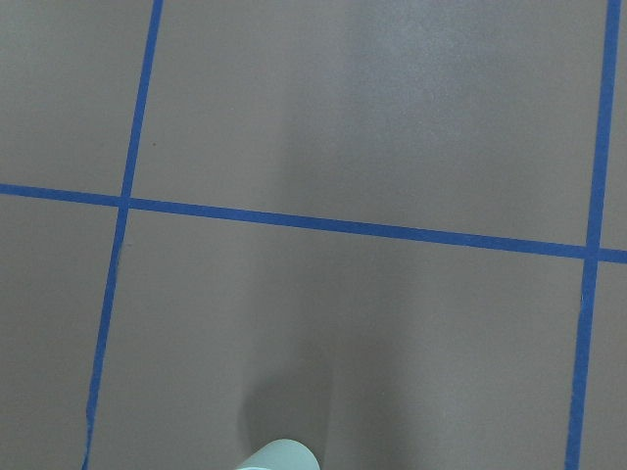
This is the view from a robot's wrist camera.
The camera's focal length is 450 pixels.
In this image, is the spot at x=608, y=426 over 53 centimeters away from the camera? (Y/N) N
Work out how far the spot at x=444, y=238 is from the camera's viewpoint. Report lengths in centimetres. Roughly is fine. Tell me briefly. Roughly 38 centimeters.
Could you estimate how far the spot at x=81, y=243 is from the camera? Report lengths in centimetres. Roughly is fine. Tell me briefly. Estimated at 43 centimeters.
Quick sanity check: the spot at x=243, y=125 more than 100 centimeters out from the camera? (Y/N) N
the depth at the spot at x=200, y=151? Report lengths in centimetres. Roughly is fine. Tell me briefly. Its depth is about 42 centimeters.
